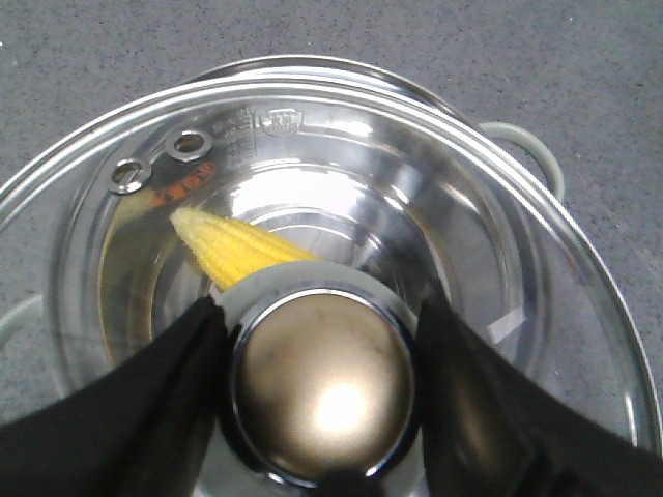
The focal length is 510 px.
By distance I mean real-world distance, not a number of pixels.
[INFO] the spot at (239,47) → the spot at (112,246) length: 29.5cm
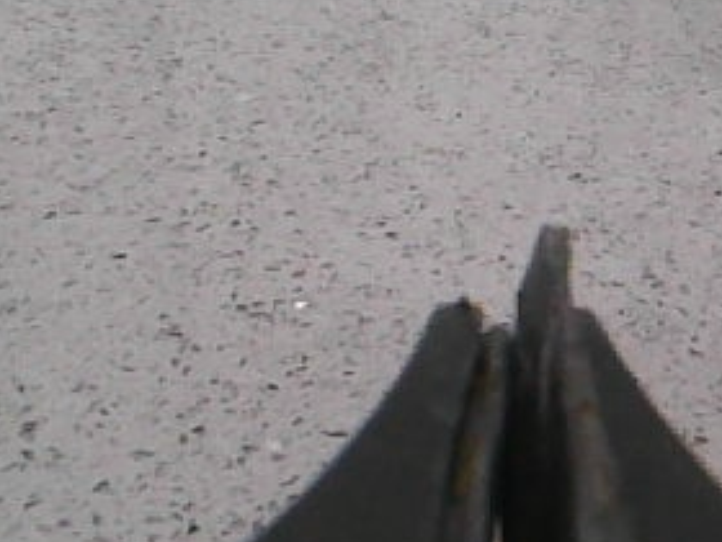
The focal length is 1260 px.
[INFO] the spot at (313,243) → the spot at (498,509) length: 15.6cm
